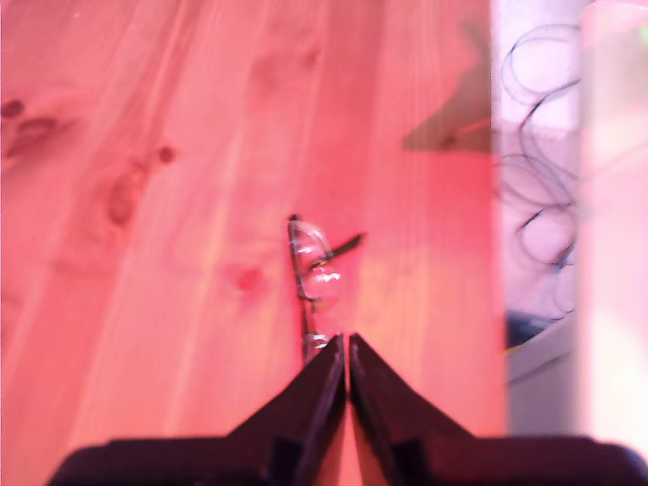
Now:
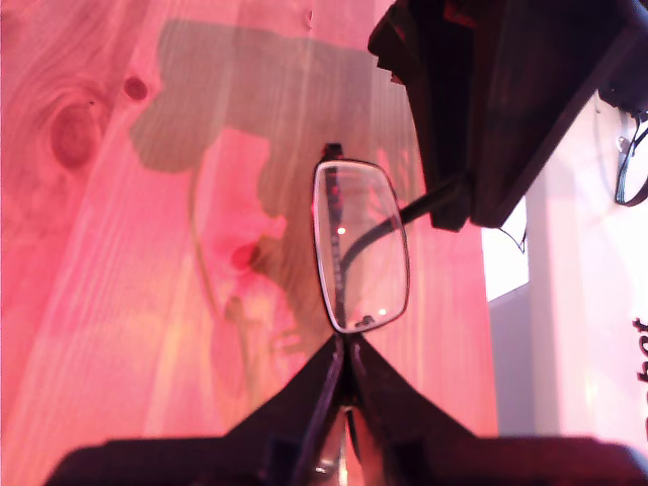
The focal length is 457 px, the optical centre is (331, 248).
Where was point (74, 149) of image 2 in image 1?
[121, 210]
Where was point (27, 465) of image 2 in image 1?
[87, 444]
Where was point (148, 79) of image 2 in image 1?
[176, 145]
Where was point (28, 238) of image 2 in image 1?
[90, 281]
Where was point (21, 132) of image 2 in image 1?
[86, 203]
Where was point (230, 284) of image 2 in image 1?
[236, 304]
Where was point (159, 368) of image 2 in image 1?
[179, 374]
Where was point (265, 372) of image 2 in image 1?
[264, 377]
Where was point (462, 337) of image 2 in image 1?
[465, 342]
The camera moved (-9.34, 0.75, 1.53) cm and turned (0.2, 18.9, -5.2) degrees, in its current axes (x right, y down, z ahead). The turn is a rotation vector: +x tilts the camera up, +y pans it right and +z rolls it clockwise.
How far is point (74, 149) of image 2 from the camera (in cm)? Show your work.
Same point in image 1: (121, 210)
Lens distortion: small
With the camera's turn undone = (121, 210) rotated by (-0.2, -18.9, 5.2) degrees = (-97, 171)
Disparity in x = -97 - 74 = -171 px
Pixels from centre = -97 - 331 = -428 px
Depth = (focal length * move right - pixels from centre * move ahead) / disparity = (457 * (-9.34) - (-428) * 1.53) / (-171) = (-4268.38 - (-654.84)) / (-171) = -3613.54 / (-171) = 21.1 cm
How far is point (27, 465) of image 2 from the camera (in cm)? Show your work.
Same point in image 1: (87, 444)
Lens distortion: small
With the camera's turn undone = (87, 444) rotated by (-0.2, -18.9, 5.2) degrees = (-185, 468)
Disparity in x = -185 - 27 = -212 px
Pixels from centre = -185 - 331 = -516 px
Depth = (focal length * move right - pixels from centre * move ahead) / disparity = (457 * (-9.34) - (-516) * 1.53) / (-212) = (-4268.38 - (-789.48)) / (-212) = -3478.9 / (-212) = 16.4 cm
